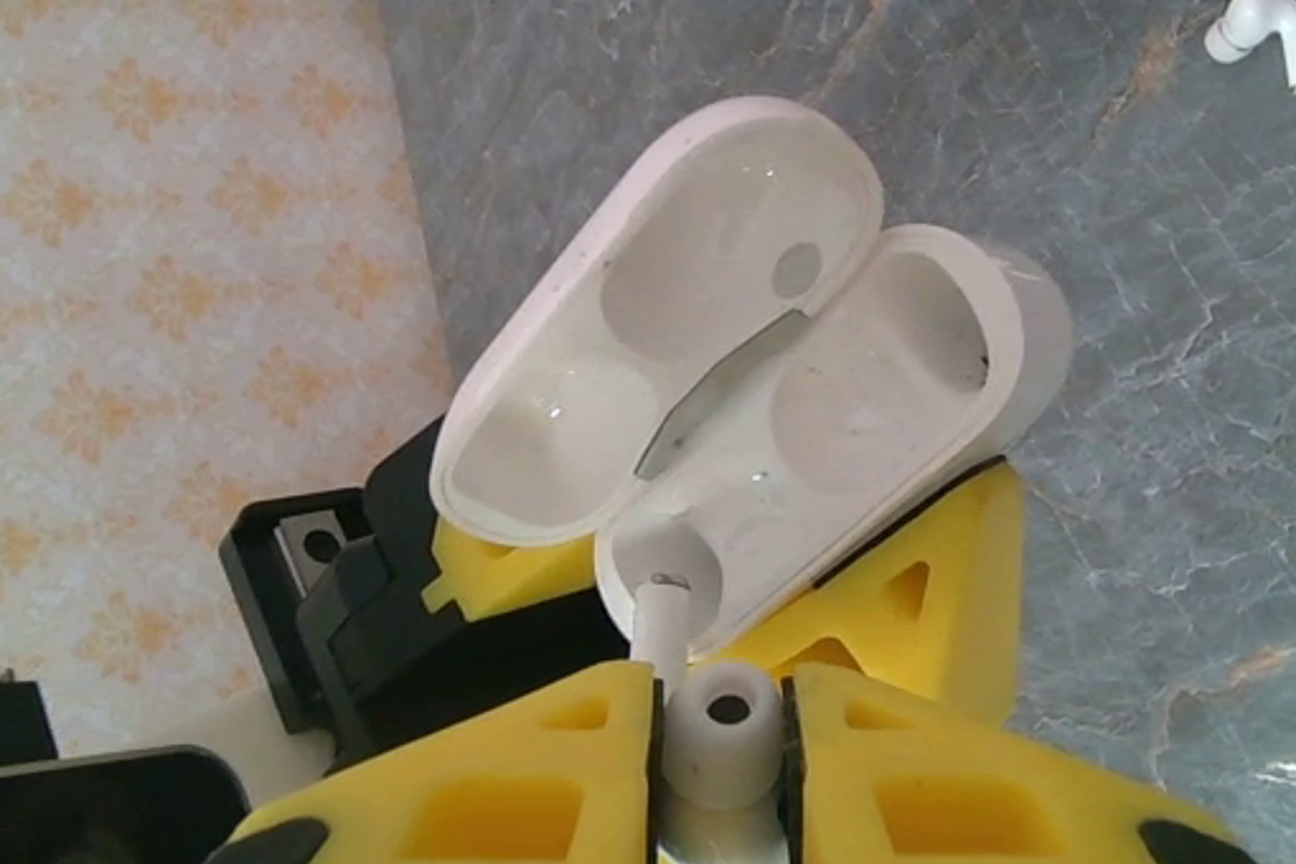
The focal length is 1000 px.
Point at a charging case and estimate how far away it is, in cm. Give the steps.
Position in the image: (745, 369)
Edges: (562, 255), (899, 513)
Size in pixels = √((899 − 562)² + (513 − 255)²) = 424 px
Actual size ≈ 4.2 cm
Depth = focal length × actual size / size in pixels = 1000 × 4.2 / 424 = 9.9 cm
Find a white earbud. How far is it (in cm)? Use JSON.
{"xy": [1264, 11], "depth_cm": 25.5}
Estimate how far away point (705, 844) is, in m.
0.083
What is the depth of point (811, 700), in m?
0.080
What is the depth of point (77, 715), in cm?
60.7
